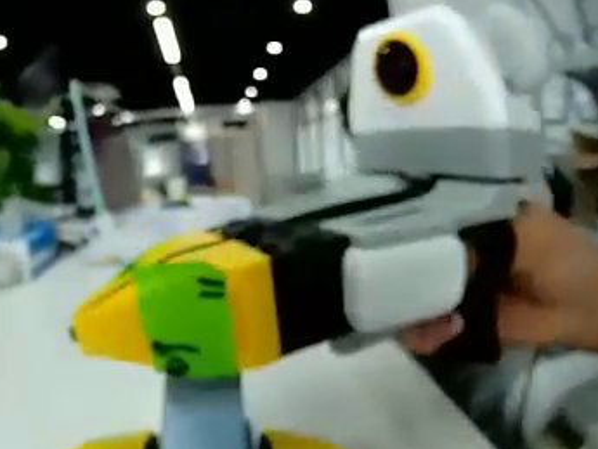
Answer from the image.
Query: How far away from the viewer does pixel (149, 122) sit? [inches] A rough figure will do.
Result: 223 in.
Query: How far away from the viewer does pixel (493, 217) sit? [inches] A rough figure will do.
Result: 4 in.
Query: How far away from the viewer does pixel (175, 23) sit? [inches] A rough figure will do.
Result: 150 in.
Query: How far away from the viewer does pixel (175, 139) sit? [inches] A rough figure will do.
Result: 234 in.
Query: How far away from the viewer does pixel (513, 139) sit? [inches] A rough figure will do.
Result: 4 in.
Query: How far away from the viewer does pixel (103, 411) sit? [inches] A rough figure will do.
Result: 5 in.
